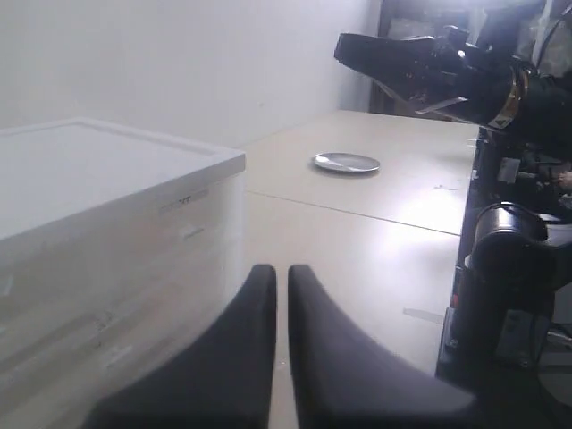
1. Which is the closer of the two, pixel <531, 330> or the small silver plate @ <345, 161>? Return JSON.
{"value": "pixel <531, 330>"}
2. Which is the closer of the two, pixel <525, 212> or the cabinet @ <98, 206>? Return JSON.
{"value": "cabinet @ <98, 206>"}
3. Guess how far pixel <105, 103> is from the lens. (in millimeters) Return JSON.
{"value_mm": 804}
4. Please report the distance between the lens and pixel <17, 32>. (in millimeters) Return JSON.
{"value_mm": 642}
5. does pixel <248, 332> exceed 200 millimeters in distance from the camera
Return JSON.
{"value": false}
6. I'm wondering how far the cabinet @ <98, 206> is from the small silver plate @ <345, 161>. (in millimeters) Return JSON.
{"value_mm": 945}
